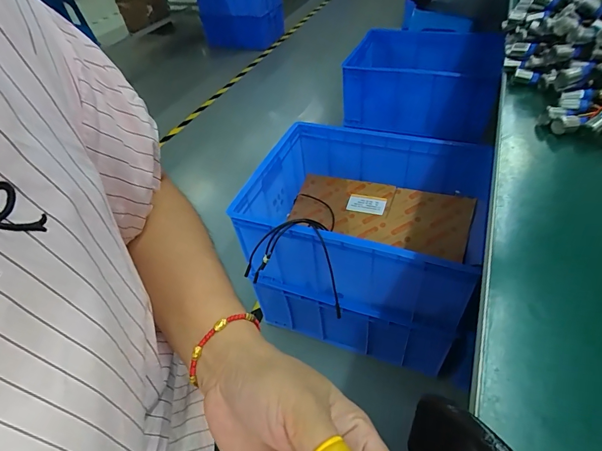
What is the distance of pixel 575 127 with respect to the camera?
40.8 cm

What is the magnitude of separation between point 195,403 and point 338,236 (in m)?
0.441

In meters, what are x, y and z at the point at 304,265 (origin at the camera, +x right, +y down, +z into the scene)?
(0.009, 0.095, 0.861)

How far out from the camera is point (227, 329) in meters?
0.257

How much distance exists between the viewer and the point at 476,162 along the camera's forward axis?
894mm

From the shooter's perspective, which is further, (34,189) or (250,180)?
(250,180)

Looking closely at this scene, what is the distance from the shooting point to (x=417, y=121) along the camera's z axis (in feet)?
4.340

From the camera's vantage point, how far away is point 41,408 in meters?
0.160

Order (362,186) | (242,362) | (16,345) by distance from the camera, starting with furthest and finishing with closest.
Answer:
1. (362,186)
2. (242,362)
3. (16,345)

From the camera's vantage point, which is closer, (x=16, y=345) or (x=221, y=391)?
(x=16, y=345)

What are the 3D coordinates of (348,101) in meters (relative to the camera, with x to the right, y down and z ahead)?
(0.179, -0.462, 1.376)

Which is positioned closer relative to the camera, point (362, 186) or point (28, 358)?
point (28, 358)

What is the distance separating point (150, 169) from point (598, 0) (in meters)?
0.577

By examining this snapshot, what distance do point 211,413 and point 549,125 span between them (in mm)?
461

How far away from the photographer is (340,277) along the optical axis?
821 millimetres

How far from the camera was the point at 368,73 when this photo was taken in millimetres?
1270

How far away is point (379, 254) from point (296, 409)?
0.540 meters

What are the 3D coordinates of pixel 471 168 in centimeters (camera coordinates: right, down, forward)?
(42.0, -14.1, 90.7)

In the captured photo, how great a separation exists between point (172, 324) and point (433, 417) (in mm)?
189

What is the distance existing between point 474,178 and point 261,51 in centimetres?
201.0

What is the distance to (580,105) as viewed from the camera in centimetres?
43.1

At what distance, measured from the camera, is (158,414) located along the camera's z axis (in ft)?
0.953

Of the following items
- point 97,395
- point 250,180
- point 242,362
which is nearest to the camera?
point 97,395
